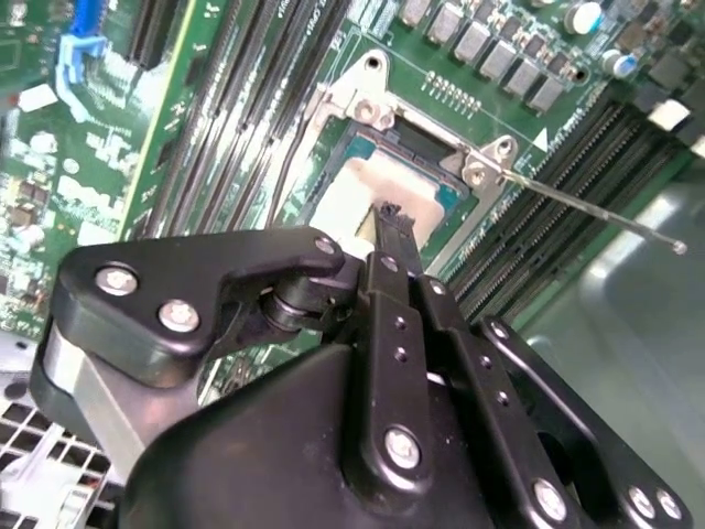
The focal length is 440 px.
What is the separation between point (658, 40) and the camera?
139mm

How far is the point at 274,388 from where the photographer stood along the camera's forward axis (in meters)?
0.070

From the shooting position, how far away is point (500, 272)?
0.185 metres

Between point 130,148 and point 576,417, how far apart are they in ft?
0.546

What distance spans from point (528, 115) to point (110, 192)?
16.0cm

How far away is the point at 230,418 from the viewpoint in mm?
61

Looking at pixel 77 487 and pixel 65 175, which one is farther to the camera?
pixel 77 487

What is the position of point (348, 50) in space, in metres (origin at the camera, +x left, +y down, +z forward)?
(0.001, -0.069, 0.142)

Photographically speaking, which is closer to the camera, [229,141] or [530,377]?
[530,377]

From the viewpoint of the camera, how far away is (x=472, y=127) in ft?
0.507

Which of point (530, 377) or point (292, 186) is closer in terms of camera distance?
point (530, 377)

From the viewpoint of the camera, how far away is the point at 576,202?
0.122 meters

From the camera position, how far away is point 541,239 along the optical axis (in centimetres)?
17.6

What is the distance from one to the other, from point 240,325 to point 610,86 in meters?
0.141

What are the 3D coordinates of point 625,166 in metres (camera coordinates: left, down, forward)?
(-0.100, -0.035, 0.158)

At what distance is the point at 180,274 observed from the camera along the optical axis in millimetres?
79

